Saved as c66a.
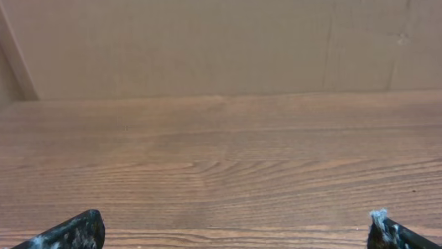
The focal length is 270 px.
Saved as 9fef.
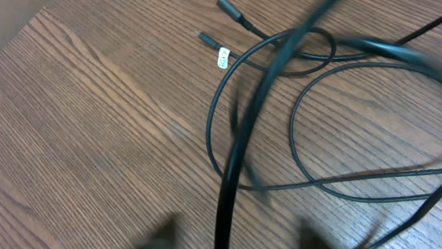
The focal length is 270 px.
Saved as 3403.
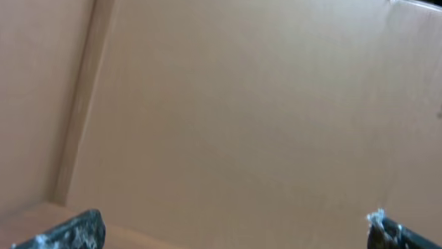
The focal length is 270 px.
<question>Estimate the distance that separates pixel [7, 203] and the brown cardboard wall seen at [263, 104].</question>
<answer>65.9 cm.</answer>
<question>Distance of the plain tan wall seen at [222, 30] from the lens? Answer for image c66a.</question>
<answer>56.0 cm.</answer>
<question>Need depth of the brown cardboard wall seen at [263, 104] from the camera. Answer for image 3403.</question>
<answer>68.9 cm.</answer>
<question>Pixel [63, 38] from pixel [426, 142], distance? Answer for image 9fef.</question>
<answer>39.9 cm.</answer>
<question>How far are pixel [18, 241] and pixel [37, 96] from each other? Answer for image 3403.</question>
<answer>32.4 cm.</answer>
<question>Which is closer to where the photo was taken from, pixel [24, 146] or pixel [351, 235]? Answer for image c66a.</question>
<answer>Pixel [351, 235].</answer>
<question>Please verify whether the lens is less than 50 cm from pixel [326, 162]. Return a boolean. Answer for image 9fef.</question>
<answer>True</answer>
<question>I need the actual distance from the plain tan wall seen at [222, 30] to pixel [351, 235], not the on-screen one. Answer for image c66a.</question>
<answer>44.3 cm.</answer>
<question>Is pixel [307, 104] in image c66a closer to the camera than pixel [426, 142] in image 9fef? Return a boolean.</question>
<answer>False</answer>
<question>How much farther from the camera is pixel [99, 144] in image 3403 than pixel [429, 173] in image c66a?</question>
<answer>43.3 cm.</answer>
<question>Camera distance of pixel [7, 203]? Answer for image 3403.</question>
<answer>67.5 cm.</answer>
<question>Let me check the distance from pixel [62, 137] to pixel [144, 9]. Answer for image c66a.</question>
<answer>28.9 cm.</answer>
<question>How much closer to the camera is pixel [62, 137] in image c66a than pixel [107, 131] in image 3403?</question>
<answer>25.5 cm.</answer>
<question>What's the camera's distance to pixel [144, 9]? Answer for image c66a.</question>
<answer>55.6 cm.</answer>
